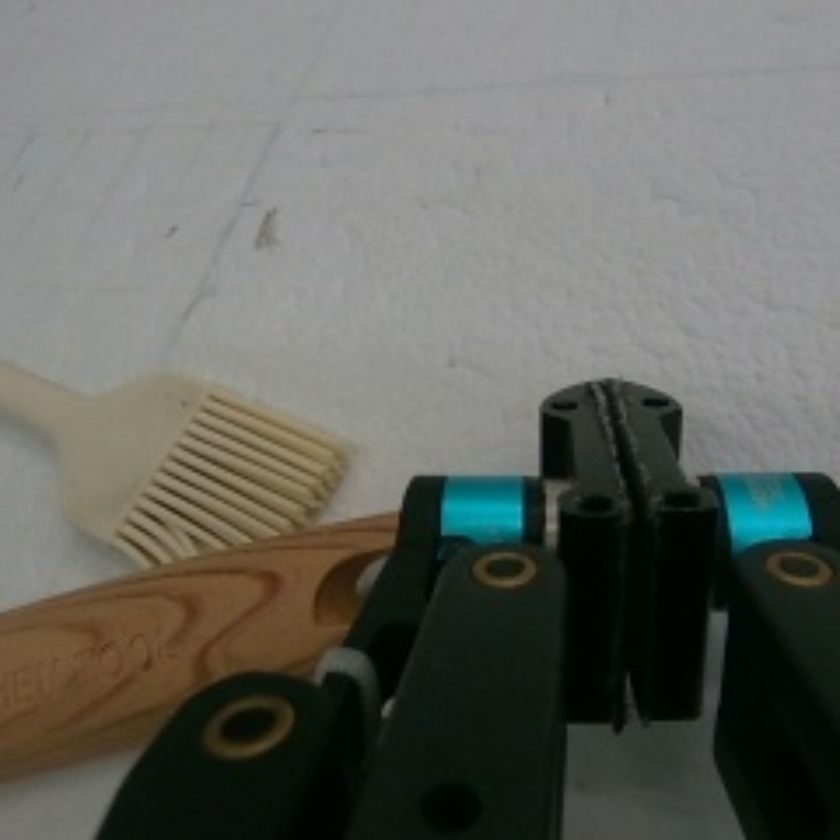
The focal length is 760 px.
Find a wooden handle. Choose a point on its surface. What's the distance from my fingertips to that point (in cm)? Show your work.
Where the fingertips would meet: at (586, 463), depth: about 11.2 cm
Wooden handle: at (47, 684), depth: about 10.6 cm
Forward = object depth - fingertip depth = 10.6 - 11.2 = -0.6 cm
Right of the fingertips: about -7.6 cm
Down from the fingertips: about 3.1 cm
Distance = sqrt(forward^2 + right^2 + down^2) = sqrt((-0.6)^2 + (-7.6)^2 + 3.1^2) = 8.2 cm
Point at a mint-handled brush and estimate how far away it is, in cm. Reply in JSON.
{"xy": [197, 474], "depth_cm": 12.4}
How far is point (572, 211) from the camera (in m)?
0.139
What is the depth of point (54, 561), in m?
0.132
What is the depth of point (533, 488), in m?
0.083
